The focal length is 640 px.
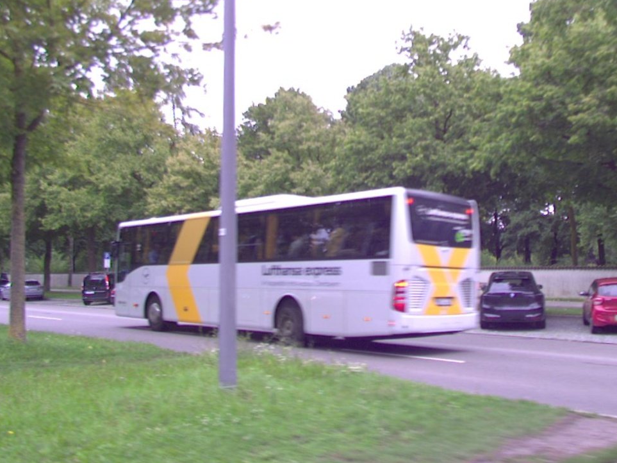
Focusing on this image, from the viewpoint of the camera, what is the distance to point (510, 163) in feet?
71.0

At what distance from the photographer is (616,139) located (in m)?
18.6

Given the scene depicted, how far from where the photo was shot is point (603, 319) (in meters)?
15.9

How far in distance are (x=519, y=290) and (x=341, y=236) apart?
3693 millimetres

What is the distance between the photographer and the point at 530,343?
1482 cm

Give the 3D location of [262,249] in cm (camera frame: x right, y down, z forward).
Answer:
(-102, 40, 1511)

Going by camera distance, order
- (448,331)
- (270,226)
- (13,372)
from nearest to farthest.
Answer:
1. (13,372)
2. (448,331)
3. (270,226)

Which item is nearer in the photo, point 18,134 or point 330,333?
point 18,134

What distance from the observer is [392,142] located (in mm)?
23216

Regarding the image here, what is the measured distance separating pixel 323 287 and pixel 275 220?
10.4 feet

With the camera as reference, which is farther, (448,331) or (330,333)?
(330,333)

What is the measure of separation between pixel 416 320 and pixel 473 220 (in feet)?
6.57

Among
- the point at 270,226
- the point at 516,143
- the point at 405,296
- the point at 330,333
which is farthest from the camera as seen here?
the point at 516,143

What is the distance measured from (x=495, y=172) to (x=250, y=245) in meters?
12.6

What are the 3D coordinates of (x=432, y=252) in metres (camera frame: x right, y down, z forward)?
(2.16, 0.34, 10.89)

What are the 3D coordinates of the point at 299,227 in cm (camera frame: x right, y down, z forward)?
(-19, -9, 1720)

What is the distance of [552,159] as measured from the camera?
20351 millimetres

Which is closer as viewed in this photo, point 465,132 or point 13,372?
point 13,372

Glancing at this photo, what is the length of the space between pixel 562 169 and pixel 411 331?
12653 mm

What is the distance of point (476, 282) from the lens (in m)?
11.0

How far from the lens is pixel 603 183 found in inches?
782

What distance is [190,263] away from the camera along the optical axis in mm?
16984

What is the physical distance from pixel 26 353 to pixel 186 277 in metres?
6.62
